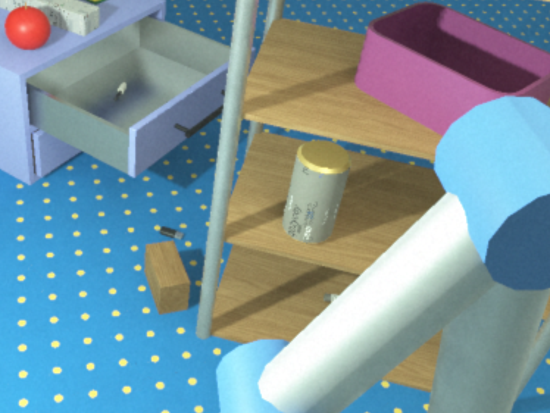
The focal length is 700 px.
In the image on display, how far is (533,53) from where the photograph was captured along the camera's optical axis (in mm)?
829

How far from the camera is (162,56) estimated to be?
1.370m

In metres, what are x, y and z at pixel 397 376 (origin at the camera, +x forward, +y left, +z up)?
(1.000, -0.172, -0.241)

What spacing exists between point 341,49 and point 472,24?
6.31 inches

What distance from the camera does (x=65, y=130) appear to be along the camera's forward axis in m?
1.101

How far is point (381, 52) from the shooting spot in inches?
31.52

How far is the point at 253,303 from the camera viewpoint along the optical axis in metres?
1.061

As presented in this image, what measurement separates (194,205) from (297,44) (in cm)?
41.4

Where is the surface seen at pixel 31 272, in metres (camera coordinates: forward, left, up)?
(1.045, 0.374, -0.102)

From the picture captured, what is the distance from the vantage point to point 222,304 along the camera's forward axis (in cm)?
104.9

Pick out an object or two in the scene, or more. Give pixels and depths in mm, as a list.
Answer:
- block (166, 277): 1000 mm
- bin (455, 49): 893 mm
- can (315, 191): 842 mm
- box (50, 3): 1176 mm

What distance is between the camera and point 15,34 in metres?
1.077

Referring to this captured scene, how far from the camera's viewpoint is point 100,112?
3.911 feet

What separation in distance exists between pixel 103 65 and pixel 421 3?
663mm

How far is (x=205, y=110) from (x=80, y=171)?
0.262m
